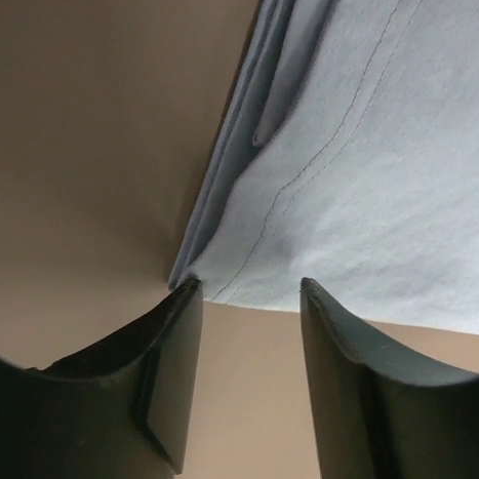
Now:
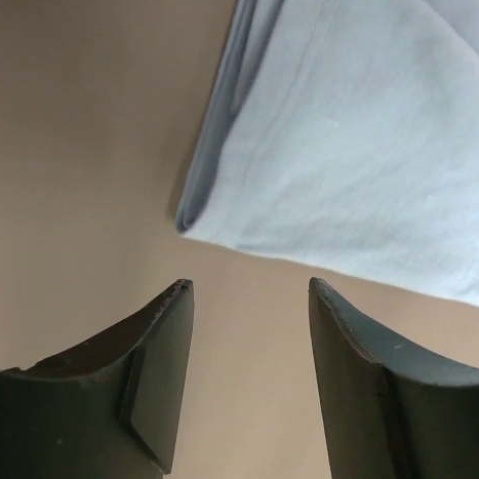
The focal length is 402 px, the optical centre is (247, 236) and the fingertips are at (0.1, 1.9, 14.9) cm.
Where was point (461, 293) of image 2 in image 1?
out of view
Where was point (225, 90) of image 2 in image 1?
[247, 112]
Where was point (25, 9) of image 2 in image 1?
out of view
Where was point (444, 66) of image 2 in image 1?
out of view
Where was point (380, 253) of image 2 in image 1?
[422, 299]
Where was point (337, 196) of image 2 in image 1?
[382, 237]
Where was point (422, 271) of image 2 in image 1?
[466, 311]
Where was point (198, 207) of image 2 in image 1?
[198, 254]
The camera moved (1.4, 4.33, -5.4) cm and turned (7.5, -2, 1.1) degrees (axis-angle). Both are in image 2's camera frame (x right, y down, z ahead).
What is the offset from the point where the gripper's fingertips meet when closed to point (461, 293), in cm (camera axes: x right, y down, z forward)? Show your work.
Match in image 1: out of view, so can't triangulate
Depth ≈ 27.8 cm
Right of the camera = (x - centre x) × depth / focal length = (461 - 247) × 27.8 / 402 = 14.8 cm
Down from the camera = (y - centre y) × depth / focal length = (293 - 236) × 27.8 / 402 = 3.9 cm
Offset = (right, down, depth) - fingertips = (14.8, 3.9, 27.8) - (0.1, 1.9, 14.9) = (14.7, 2.0, 12.9) cm
Would the fingertips close on that exact spot? no
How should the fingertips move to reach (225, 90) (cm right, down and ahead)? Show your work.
Match in image 1: (247, 112)
Lens distortion: small
Corrected for the turn = (247, 112) rotated by (-7.5, 2, -1.1) degrees = (259, 168)
Parallax in y = 168 - 90 = 78 px
Pixels from centre = 168 - 236 = -68 px
Depth = (focal length × move down - pixels from centre × move ahead) / parallax = (402 × 4.33 - (-68) × (-5.4)) / 78 = (1740.66 - 367.2) / 78 = 1373.46 / 78 = 17.6 cm
Right of the camera = (x - centre x) × depth / focal length = (225 - 247) × 17.6 / 402 = -1.0 cm
Down from the camera = (y - centre y) × depth / focal length = (90 - 236) × 17.6 / 402 = -6.4 cm
Offset = (right, down, depth) - fingertips = (-1.0, -6.4, 17.6) - (0.1, 1.9, 14.9) = (-1.1, -8.3, 2.7) cm
Would the fingertips close on that exact spot? no
